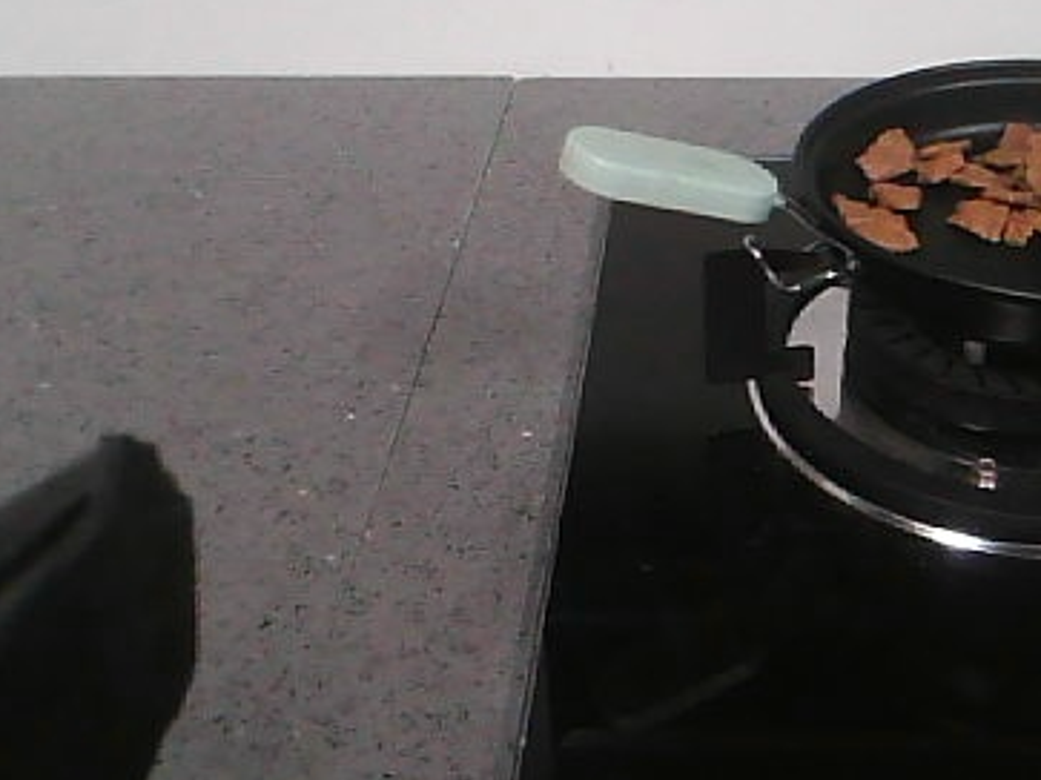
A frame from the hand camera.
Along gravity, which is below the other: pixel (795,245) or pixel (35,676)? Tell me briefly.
The one that's lower is pixel (795,245).
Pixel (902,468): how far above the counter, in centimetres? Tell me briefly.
Relative to the counter, the height of pixel (902,468) is 1.9 cm.
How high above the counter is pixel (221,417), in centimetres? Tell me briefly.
Relative to the counter, the height of pixel (221,417) is 0.0 cm.
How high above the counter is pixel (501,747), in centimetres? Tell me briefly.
Measured up from the counter, pixel (501,747) is at 0.0 cm.
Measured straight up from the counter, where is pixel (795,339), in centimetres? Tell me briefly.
Relative to the counter, the height of pixel (795,339) is 2.7 cm.
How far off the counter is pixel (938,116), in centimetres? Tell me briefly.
Measured up from the counter, pixel (938,116) is at 7.2 cm.
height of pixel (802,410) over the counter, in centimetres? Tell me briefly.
Measured up from the counter, pixel (802,410) is at 1.8 cm.
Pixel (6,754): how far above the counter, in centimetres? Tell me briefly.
Relative to the counter, the height of pixel (6,754) is 23.1 cm.
